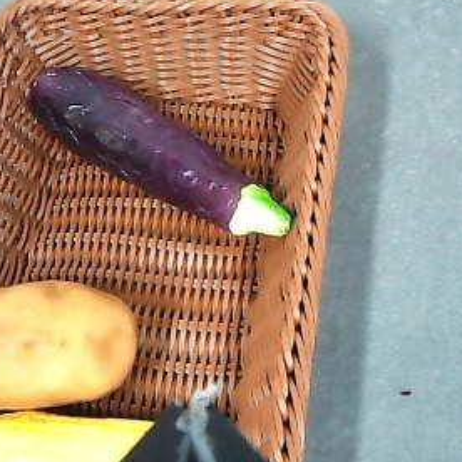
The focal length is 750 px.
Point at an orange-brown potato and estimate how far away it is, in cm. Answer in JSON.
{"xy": [35, 345], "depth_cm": 32.1}
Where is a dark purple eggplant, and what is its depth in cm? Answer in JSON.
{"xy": [148, 146], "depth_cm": 37.4}
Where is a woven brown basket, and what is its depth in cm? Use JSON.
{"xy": [297, 126], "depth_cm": 38.0}
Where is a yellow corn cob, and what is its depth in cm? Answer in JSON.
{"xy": [41, 456], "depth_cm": 32.1}
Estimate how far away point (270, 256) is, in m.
0.37
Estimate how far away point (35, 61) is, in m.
0.42
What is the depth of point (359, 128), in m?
0.42
